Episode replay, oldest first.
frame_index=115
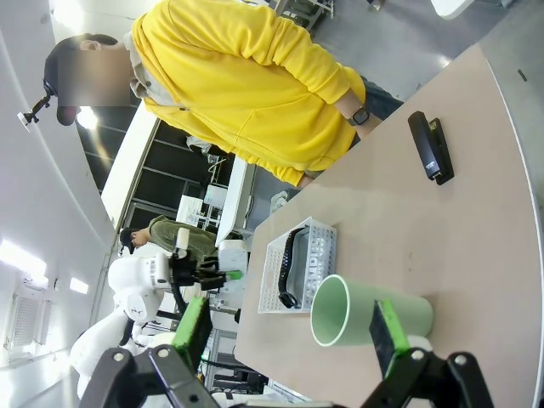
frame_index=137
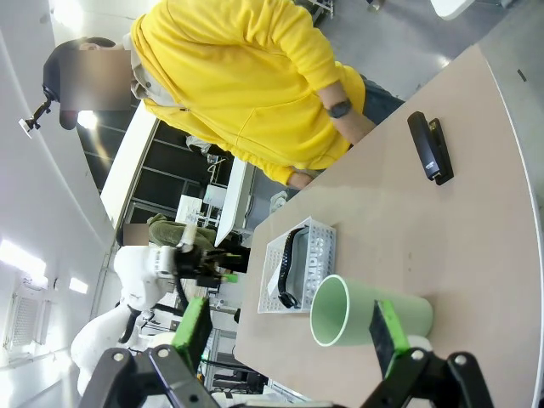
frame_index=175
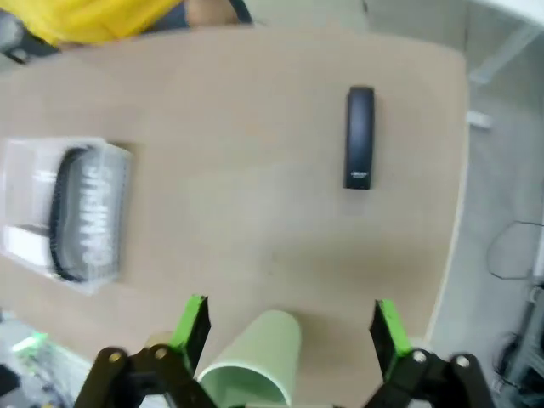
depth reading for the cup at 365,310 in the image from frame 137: 0.322 m
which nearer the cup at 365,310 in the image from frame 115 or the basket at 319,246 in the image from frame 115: The cup
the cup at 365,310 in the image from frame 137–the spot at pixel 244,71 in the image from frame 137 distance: 0.609 m
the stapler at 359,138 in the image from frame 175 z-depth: 0.314 m
